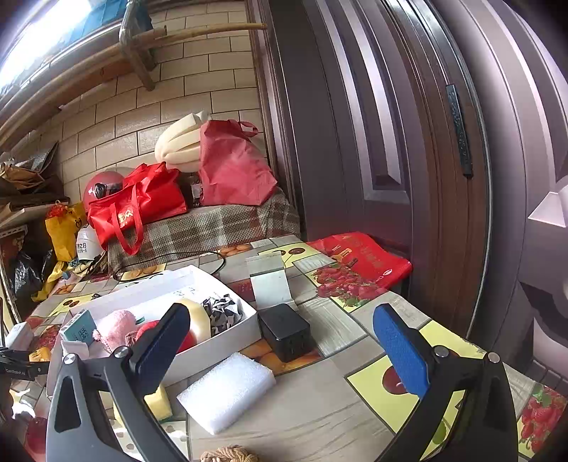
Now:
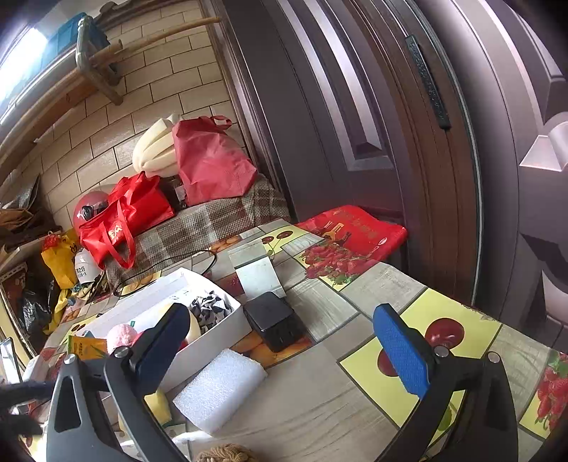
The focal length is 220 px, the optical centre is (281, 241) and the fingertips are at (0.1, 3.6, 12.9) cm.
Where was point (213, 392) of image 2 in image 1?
[220, 393]
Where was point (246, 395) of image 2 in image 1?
[254, 399]
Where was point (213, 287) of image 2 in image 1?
[226, 290]
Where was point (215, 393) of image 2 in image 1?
[222, 394]
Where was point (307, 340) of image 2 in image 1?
[316, 354]
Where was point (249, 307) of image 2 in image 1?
[264, 315]
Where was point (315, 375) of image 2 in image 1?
[322, 387]
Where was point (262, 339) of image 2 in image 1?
[272, 348]
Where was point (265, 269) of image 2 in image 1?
[280, 282]
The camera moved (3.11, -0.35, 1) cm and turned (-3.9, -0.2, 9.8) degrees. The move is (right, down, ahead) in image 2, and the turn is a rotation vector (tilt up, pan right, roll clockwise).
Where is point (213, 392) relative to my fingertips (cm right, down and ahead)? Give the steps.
Match in image 1: (220, 393)
Lens distortion: too large to triangulate
Estimated depth ≈ 15.2 cm
Right of the camera ≈ -6.0 cm
Down from the camera ≈ 13.2 cm
Offset = (right, down, depth) − fingertips = (-6.0, 13.2, 15.2) − (0.1, 3.6, 12.9) = (-6.1, 9.6, 2.3) cm
Between the fingers? no
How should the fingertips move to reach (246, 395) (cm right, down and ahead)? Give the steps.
Match in image 1: (254, 399)
Lens distortion: too large to triangulate
Estimated depth ≈ 16.2 cm
Right of the camera ≈ -3.2 cm
Down from the camera ≈ 14.0 cm
Offset = (right, down, depth) − fingertips = (-3.2, 14.0, 16.2) − (0.1, 3.6, 12.9) = (-3.3, 10.4, 3.3) cm
Between the fingers? no
